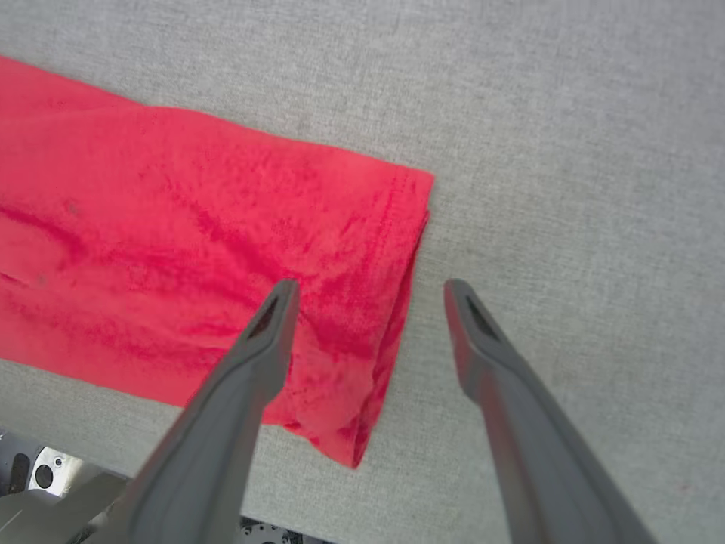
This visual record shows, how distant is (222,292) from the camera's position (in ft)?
0.562

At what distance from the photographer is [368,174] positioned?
0.540 ft

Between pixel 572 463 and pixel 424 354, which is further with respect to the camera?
pixel 424 354

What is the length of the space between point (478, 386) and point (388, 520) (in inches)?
5.42

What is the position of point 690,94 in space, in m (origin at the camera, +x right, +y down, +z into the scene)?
(0.154, -0.084, 0.166)

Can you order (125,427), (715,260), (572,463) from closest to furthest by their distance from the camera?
1. (572,463)
2. (715,260)
3. (125,427)

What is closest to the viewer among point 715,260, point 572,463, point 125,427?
point 572,463

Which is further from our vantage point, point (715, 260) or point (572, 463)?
point (715, 260)

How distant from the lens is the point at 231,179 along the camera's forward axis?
167 mm

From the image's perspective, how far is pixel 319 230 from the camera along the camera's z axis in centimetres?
16.8

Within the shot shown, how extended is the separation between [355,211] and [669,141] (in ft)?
0.489

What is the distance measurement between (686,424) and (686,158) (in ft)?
0.408

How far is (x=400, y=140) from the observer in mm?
170

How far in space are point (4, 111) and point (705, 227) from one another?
345mm

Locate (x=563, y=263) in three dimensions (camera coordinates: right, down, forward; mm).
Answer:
(91, -4, 167)

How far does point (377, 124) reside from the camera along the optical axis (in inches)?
6.71

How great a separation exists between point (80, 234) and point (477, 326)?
185 mm

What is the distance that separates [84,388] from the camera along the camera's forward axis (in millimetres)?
199

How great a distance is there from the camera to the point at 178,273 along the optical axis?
0.567 feet

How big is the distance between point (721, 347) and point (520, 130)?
0.138 metres

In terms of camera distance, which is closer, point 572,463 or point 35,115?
point 572,463

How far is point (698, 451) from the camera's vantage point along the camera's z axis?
168 mm

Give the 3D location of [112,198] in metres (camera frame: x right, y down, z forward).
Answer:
(-0.117, -0.035, 0.172)
